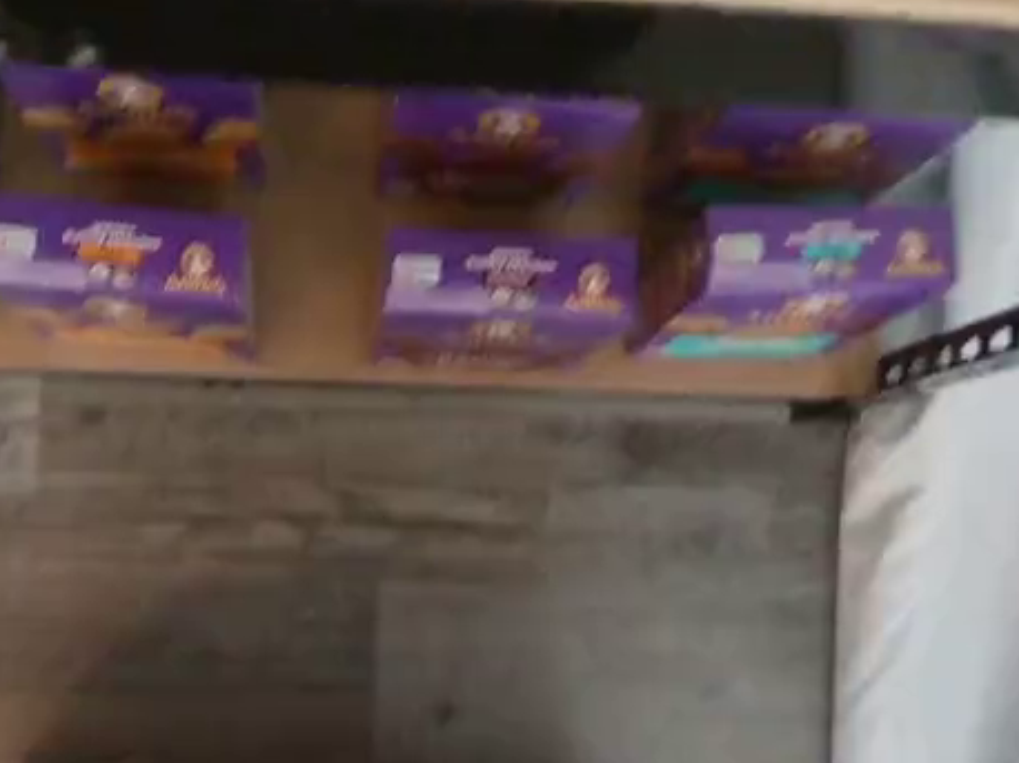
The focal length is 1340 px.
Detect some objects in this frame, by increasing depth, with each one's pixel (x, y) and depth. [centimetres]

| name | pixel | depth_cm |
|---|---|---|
| purple box | [501, 301] | 73.1 |
| purple box | [735, 281] | 74.4 |
| purple box | [196, 130] | 81.2 |
| purple box | [437, 143] | 81.3 |
| purple box | [735, 154] | 83.0 |

